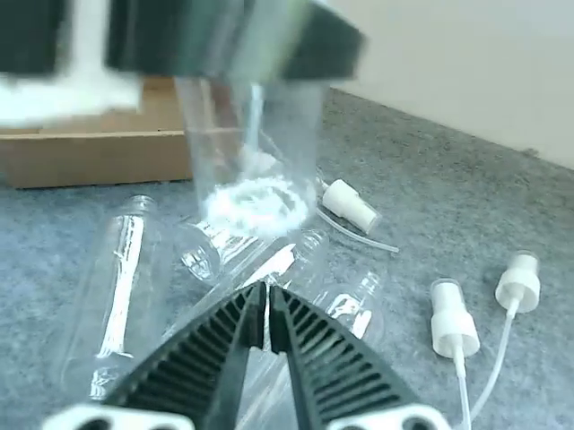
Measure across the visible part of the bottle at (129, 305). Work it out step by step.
Actual span: about 5.2 cm
Opposite edges: (80, 286), (165, 319)
Apparent span = sqrt((165 - 80)^2 + (319 - 286)^2) = 91 px
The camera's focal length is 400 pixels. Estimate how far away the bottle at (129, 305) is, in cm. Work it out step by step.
Distance from the camera = focal length * actual span / apparent span = 400 * 5.2 / 91 = 22.9 cm
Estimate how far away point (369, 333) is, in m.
0.223
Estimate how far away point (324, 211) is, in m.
0.293
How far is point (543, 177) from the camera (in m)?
0.365
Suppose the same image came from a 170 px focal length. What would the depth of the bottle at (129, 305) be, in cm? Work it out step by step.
Distance from the camera = focal length * actual span / apparent span = 170 * 5.2 / 91 = 9.7 cm
